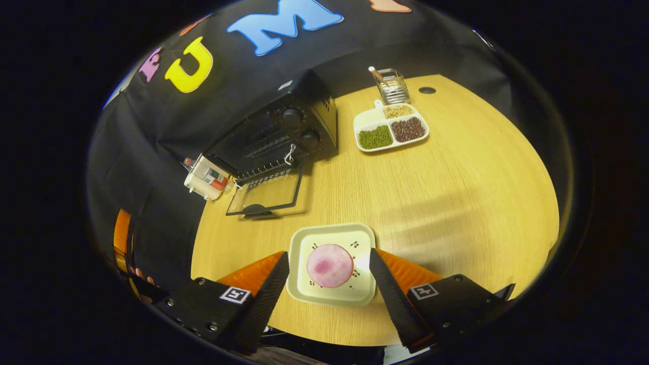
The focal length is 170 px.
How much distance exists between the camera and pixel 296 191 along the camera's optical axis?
11.64 inches

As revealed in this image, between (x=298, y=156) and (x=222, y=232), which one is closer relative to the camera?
(x=298, y=156)

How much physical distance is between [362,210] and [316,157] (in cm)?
18.1

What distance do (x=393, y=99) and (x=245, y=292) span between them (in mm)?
440

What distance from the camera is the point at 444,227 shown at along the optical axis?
17.2 centimetres

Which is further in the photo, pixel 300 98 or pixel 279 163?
pixel 279 163

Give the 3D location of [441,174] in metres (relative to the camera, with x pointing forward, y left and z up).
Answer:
(0.210, -0.183, 0.021)

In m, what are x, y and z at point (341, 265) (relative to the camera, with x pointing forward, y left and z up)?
(0.219, -0.023, -0.136)

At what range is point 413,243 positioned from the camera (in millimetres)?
185

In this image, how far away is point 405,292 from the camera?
0.067 meters

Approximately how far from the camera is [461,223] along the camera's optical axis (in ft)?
0.524

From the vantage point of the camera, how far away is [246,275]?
92mm

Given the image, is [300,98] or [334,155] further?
[334,155]

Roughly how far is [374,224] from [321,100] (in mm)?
310

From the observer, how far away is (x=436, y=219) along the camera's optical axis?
0.603 feet

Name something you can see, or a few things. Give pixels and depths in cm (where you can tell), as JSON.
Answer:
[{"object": "wooden table", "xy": [456, 192], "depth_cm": 18.3}, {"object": "oven", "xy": [276, 137], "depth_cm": 43.1}, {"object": "wire holder", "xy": [391, 85]}, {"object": "white square plate", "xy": [304, 238], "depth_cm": 28.0}]

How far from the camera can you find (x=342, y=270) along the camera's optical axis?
214mm

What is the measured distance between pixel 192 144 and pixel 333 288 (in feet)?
3.330
